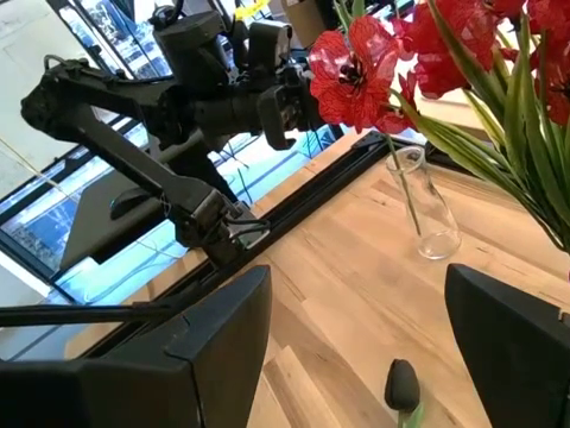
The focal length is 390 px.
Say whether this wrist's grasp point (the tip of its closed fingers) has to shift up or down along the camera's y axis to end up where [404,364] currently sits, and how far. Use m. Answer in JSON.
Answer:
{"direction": "down", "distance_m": 0.125}

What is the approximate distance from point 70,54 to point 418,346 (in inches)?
112.62

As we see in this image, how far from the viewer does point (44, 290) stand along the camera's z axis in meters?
2.941

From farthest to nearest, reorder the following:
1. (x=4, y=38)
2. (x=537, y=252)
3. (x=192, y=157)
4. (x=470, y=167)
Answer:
(x=4, y=38) → (x=192, y=157) → (x=537, y=252) → (x=470, y=167)

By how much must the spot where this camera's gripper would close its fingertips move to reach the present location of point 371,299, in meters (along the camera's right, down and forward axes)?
(0.088, 0.090, 0.377)

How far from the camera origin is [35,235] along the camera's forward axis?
2765 millimetres

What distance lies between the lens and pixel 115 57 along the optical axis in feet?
8.747

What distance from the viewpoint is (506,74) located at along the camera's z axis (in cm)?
15.1

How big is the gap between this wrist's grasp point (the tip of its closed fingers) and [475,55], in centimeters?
10.8

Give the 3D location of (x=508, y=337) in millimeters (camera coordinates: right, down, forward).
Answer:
(44, 24, 71)

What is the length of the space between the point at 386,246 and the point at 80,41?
2714 mm

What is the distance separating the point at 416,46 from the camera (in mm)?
156

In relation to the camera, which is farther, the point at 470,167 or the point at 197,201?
the point at 197,201

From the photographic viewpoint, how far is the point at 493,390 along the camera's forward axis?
7.8 cm

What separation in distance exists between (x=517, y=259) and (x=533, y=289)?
4.6cm

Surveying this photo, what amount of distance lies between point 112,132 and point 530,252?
1.967 feet

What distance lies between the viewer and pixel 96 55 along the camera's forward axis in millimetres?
2603

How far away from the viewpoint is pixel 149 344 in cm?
6.5

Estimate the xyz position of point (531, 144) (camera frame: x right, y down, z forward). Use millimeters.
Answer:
(109, -31, 159)

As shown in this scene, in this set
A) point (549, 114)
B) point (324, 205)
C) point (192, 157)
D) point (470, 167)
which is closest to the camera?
point (549, 114)

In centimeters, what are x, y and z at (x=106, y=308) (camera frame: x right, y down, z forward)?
(-27.5, 14.7, 63.2)

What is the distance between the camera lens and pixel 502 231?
17.90 inches

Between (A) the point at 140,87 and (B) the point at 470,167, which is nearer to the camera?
(B) the point at 470,167

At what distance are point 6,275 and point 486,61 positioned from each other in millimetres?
3322

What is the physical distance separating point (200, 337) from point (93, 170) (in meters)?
3.044

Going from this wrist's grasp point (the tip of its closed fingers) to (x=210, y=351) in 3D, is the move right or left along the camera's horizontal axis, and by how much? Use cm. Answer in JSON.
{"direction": "left", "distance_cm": 3.5}

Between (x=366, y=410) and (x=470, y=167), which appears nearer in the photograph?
(x=470, y=167)
